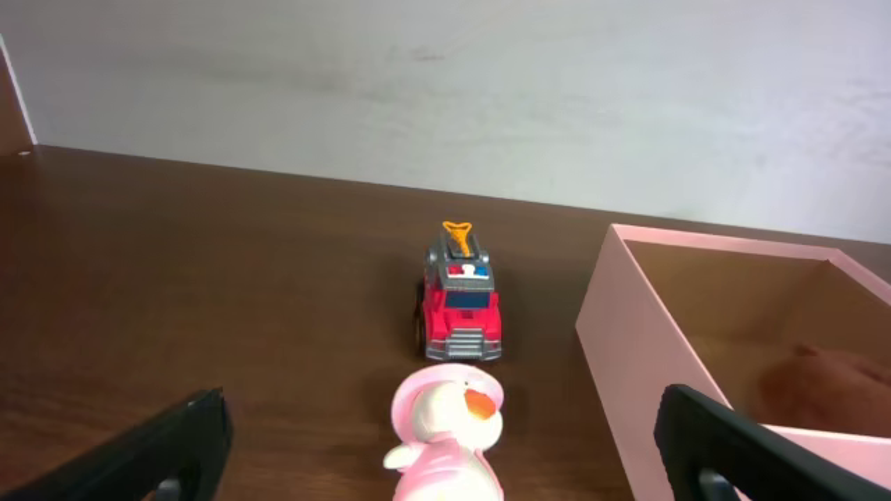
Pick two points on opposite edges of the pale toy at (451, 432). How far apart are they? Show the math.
Physical span ≈ 5.9 cm
Endpoints: (396, 432), (500, 432)
Apparent span = 500 − 396 = 104 px
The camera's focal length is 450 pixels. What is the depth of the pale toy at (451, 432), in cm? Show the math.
Distance = focal length × physical span / apparent span = 450 × 5.9 / 104 = 25.5 cm
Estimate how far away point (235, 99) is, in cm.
57.9
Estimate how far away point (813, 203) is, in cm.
62.3
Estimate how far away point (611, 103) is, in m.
0.56
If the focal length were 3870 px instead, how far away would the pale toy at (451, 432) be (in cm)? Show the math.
Distance = focal length × physical span / apparent span = 3870 × 5.9 / 104 = 219.5 cm
